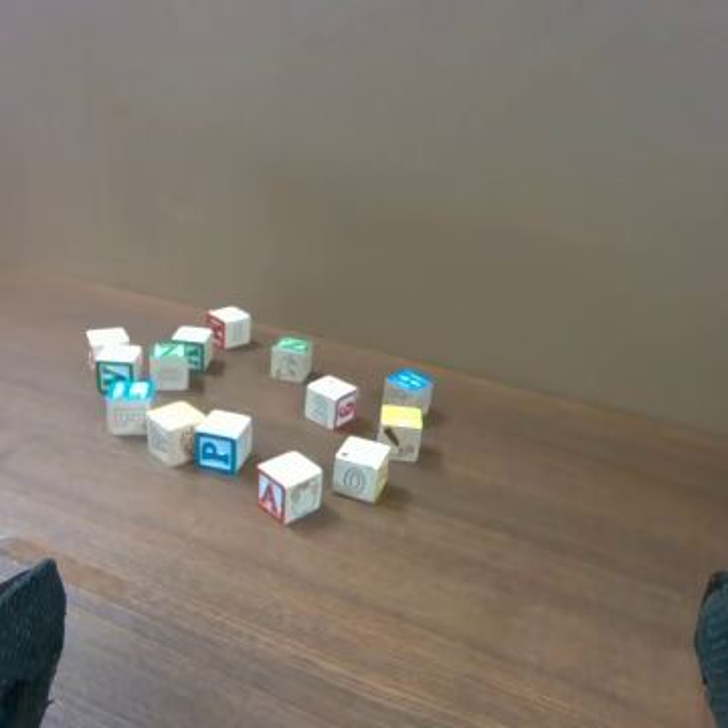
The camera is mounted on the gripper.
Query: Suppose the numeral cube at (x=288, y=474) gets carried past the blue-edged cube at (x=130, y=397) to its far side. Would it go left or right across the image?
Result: Left.
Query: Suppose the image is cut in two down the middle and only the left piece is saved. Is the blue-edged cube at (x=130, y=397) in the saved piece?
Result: Yes.
